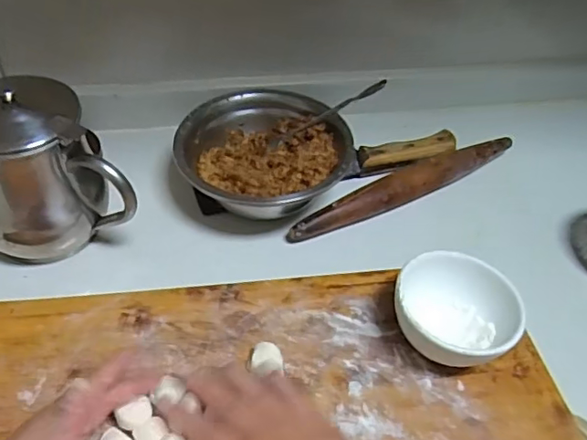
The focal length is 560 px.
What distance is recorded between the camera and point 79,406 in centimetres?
30.7

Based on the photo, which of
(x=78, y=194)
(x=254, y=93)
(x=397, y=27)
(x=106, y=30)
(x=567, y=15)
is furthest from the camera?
(x=397, y=27)

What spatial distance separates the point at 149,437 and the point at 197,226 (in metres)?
0.24

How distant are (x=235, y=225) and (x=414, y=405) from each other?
0.25m

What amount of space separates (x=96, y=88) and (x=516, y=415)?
0.56 meters

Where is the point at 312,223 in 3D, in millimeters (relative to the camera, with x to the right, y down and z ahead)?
(19, 3, 548)

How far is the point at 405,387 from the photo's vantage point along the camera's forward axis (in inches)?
17.16

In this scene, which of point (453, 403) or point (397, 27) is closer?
point (453, 403)

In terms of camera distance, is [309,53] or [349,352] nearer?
[349,352]

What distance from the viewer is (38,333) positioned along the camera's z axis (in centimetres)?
43.7

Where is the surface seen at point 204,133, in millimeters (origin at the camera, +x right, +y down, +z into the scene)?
(-93, -90, 580)

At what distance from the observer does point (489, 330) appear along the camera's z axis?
458 mm

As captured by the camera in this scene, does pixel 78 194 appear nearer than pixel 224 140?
Yes

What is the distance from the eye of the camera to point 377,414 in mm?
420

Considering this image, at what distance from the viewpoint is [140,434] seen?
37.4 cm

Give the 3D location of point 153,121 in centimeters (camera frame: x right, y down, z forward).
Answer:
(-16.2, -11.4, 64.1)

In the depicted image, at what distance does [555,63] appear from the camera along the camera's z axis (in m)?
0.81

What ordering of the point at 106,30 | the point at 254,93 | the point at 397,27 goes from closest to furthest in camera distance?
the point at 254,93
the point at 106,30
the point at 397,27

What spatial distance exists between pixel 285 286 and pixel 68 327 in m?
0.18

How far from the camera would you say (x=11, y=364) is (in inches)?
16.35

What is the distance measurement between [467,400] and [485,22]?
0.66 meters

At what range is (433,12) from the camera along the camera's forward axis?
0.93 meters

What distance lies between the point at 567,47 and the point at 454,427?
61.3 centimetres
